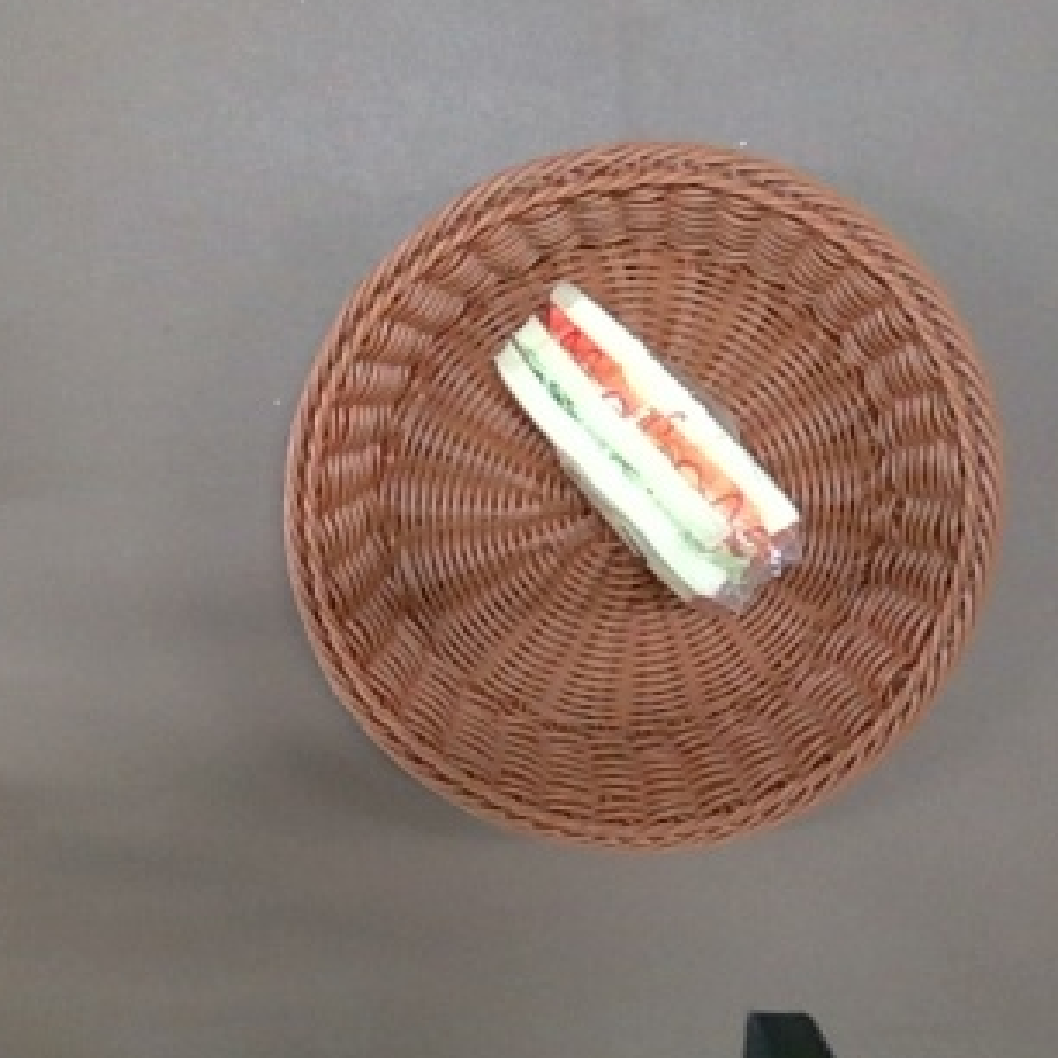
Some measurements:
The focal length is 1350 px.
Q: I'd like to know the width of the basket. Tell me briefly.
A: Something like 29.0 cm.
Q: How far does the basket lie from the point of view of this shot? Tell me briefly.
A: Estimated at 60.3 cm.
